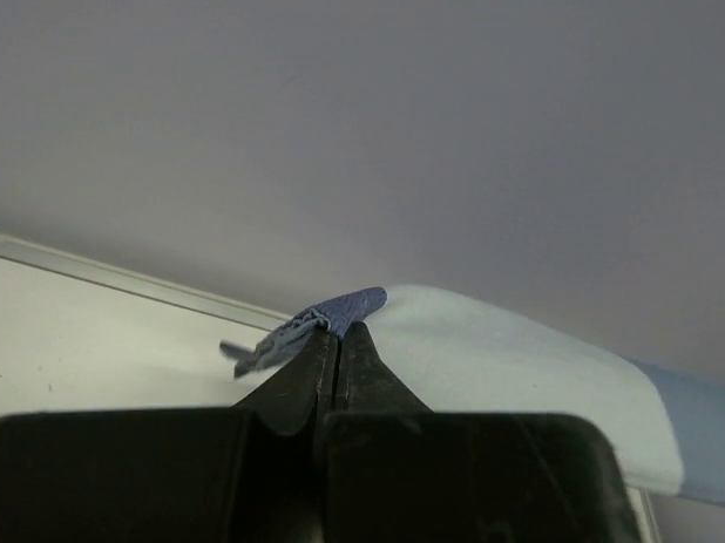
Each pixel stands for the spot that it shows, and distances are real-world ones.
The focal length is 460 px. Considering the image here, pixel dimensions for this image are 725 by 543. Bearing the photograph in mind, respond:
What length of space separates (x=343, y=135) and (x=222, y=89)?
107 millimetres

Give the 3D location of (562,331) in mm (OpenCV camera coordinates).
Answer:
(287, 86, 656)

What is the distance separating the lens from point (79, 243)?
0.57m

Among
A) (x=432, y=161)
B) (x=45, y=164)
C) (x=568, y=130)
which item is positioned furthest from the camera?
(x=45, y=164)

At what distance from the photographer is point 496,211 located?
472mm

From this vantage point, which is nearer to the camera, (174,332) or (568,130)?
(568,130)

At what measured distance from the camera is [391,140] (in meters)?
0.41

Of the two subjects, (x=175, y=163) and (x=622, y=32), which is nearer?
(x=622, y=32)

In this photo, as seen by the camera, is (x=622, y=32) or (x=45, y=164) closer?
(x=622, y=32)

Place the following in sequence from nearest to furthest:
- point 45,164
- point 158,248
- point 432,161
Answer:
point 432,161 → point 45,164 → point 158,248

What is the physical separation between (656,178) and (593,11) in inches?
7.31

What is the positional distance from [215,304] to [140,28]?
366 millimetres

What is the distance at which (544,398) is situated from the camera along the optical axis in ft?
0.67

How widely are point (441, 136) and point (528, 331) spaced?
24.6 cm

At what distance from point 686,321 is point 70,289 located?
79.4cm

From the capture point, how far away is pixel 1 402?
1.520 ft

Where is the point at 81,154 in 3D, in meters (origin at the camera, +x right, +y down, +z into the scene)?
(-0.277, -0.116, 0.450)

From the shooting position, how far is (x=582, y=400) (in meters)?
0.21

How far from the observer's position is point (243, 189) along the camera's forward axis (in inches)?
18.65

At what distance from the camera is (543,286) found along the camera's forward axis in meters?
0.57

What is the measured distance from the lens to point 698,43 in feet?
1.05

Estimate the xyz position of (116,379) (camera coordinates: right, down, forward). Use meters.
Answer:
(-0.282, 0.124, 0.521)
